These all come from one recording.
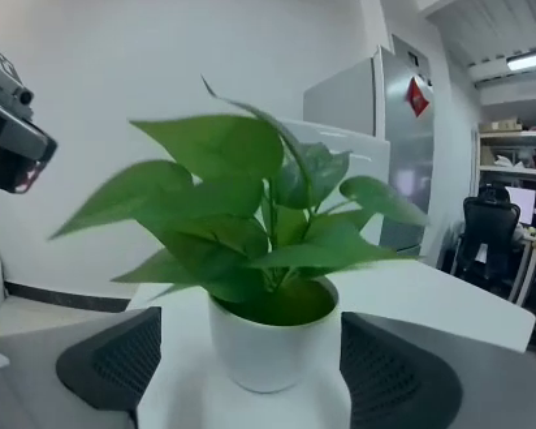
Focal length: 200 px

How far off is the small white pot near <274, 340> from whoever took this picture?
98 millimeters
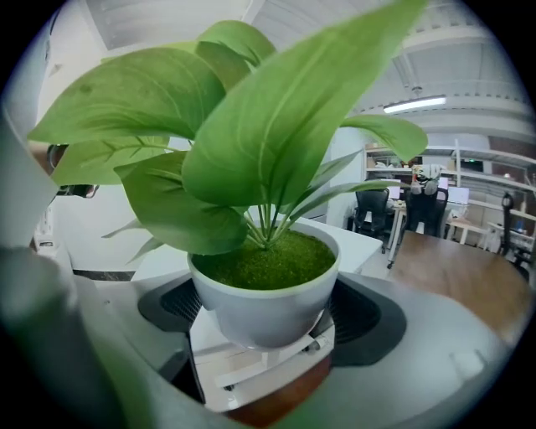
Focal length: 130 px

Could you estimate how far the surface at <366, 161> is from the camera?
2245 millimeters
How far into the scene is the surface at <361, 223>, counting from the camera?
1602 millimeters
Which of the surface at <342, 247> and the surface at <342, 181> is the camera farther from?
the surface at <342, 181>
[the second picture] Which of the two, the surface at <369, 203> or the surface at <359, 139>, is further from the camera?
the surface at <359, 139>
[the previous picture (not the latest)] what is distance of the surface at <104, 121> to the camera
862 millimeters
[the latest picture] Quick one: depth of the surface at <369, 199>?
1471 millimeters
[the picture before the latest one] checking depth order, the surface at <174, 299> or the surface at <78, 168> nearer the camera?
the surface at <174, 299>
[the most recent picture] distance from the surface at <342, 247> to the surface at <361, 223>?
1784 millimeters
